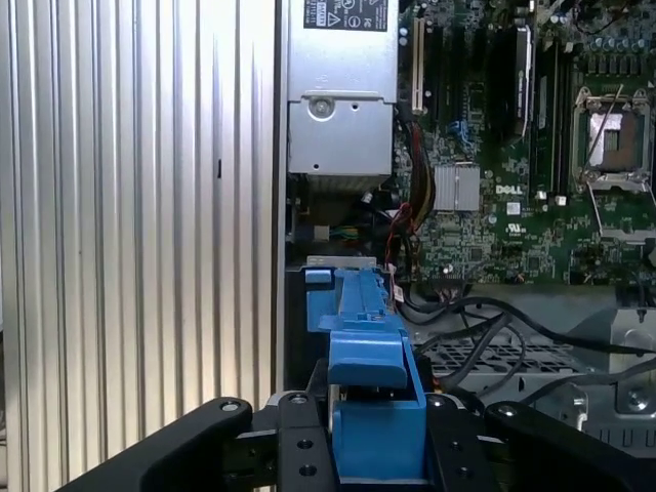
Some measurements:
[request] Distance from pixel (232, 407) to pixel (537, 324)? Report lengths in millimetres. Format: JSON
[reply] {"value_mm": 378}
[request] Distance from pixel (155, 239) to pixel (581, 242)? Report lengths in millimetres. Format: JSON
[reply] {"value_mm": 427}
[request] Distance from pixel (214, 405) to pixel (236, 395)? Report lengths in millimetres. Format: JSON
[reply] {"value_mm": 339}
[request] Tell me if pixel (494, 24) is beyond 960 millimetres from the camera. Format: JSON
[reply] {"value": false}
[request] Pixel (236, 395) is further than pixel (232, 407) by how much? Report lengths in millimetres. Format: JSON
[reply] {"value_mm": 314}
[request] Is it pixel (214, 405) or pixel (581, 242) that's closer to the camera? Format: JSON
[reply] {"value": "pixel (214, 405)"}
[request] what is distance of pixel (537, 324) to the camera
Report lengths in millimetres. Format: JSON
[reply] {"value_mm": 400}
